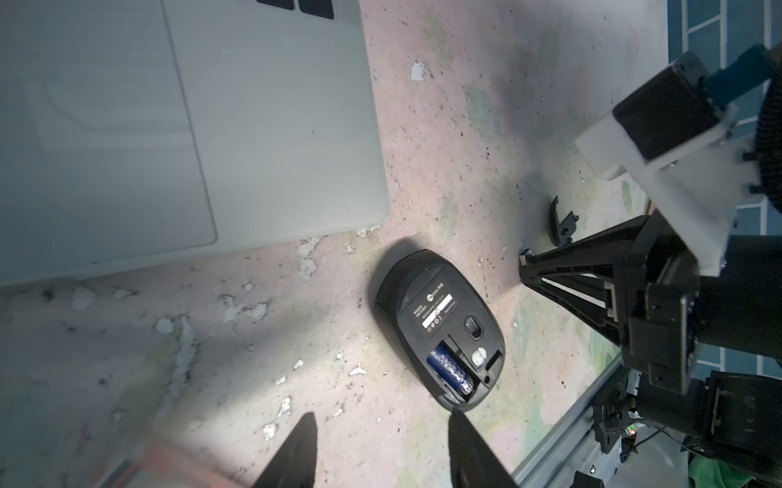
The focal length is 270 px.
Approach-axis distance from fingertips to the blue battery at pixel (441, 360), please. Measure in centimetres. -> 4.8
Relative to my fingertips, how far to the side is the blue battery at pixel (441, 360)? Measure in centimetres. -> 3.2 right
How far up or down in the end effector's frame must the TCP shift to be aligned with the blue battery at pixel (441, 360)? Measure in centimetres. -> 2.5 down
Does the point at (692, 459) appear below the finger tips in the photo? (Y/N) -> Y.
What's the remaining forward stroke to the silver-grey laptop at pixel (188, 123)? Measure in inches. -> 1.9
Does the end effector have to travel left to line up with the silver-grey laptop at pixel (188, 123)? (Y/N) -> Y.
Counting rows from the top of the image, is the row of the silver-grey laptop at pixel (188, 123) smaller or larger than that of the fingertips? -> Smaller.
